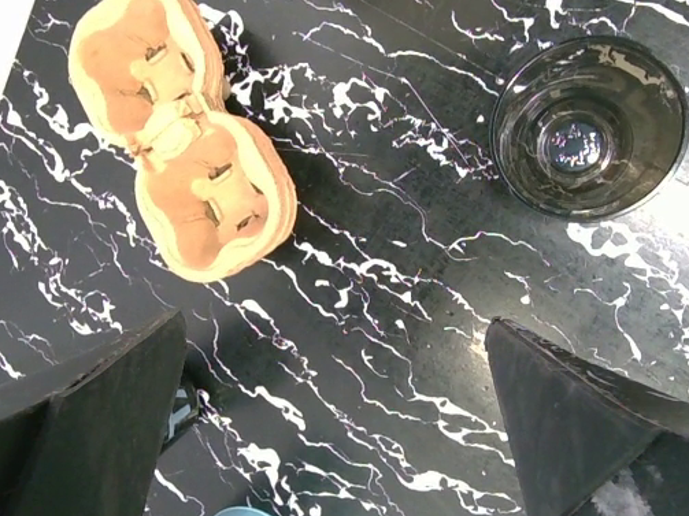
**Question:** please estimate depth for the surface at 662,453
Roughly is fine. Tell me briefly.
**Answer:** Roughly 7 centimetres from the viewpoint.

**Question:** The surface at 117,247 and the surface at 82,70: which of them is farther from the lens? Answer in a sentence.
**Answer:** That would be the surface at 117,247.

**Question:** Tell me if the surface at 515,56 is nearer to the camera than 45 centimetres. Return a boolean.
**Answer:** true

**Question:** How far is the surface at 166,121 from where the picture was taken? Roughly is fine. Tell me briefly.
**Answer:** About 36 centimetres from the camera.

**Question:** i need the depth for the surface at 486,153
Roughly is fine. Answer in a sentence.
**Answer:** It's roughly 36 centimetres from the lens.

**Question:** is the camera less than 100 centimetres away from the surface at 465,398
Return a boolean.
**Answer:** true

